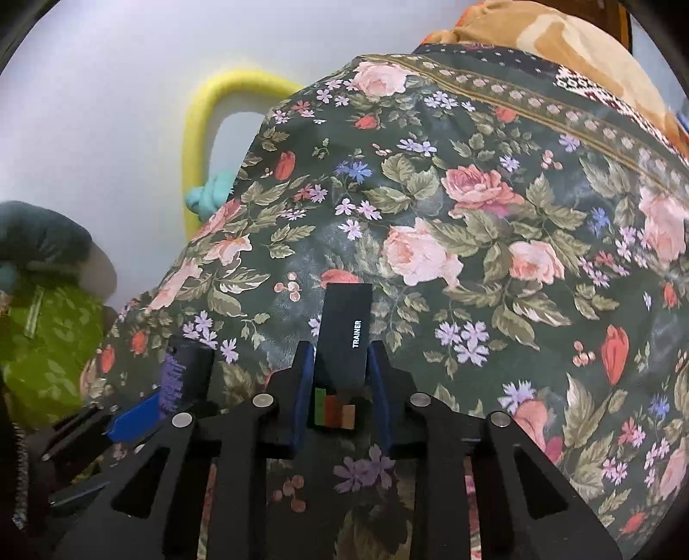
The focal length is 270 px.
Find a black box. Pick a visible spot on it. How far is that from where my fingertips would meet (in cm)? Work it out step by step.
Where the fingertips would meet: at (337, 358), depth ~ 12.9 cm
Black box: at (347, 336), depth ~ 12.5 cm
Ahead = object depth - fingertip depth = 12.5 - 12.9 = -0.4 cm
Right of the fingertips ~ 0.4 cm
Down from the fingertips ~ -1.2 cm
Straight-line distance = sqrt(ahead**2 + right**2 + down**2) = sqrt((-0.4)**2 + 0.4**2 + (-1.2)**2) = 1.3 cm
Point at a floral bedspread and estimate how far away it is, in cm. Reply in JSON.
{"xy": [474, 216], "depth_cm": 14.7}
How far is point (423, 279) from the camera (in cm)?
14.1
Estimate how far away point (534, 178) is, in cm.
13.9
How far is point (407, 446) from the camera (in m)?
0.06
